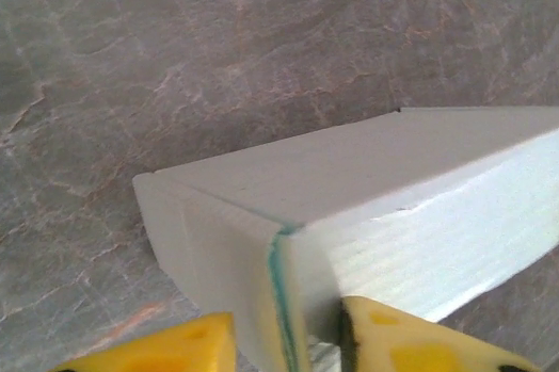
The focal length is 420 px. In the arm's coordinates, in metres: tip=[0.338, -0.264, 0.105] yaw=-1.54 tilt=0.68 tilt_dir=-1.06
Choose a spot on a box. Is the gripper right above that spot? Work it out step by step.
Box: at (392, 196)
Where the gripper would land: (284, 320)
Error right in the picture ~ 0.025 m
Error up in the picture ~ 0.026 m
Picture right, in the arm's axes = (cos(yaw), sin(yaw)) = (cos(-1.54), sin(-1.54)) = (0.031, -1.000)
Picture up, in the arm's axes = (-sin(yaw), cos(yaw)) = (1.000, 0.031)
Move = error right * picture right + error up * picture up = 0.025 * (0.031, -1.000) + 0.026 * (1.000, 0.031) = (0.027, -0.024) m
Goal = tip + move = (0.338, -0.264) + (0.027, -0.024) = (0.365, -0.288) m
Length of the move = sqrt(0.027**2 + (-0.024)**2) = 0.036 m
Lined up (within 0.02 m)? 0.036 >= 0.02, so no
